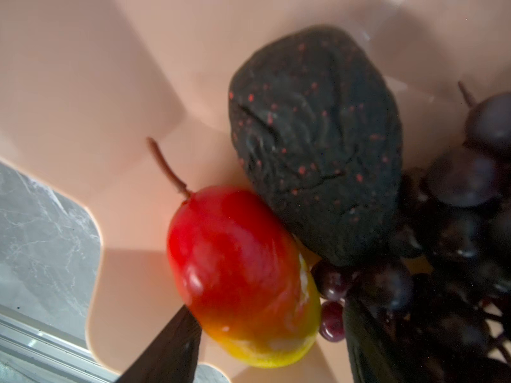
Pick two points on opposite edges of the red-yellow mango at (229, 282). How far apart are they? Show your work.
Physical span ≈ 4.3 cm
Edges: (190, 310), (293, 239)
Span in pixels = √((293 - 190)² + (310 - 239)²) = 125 px
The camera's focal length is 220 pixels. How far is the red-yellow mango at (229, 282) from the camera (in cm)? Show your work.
Depth = focal length · physical span / span in pixels = 220 · 4.3 / 125 = 7.6 cm
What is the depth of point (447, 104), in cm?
9.0
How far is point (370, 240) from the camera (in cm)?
8.0
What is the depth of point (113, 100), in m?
0.069
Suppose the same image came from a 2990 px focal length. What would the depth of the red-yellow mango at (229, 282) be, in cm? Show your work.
Depth = focal length · physical span / span in pixels = 2990 · 4.3 / 125 = 102.9 cm
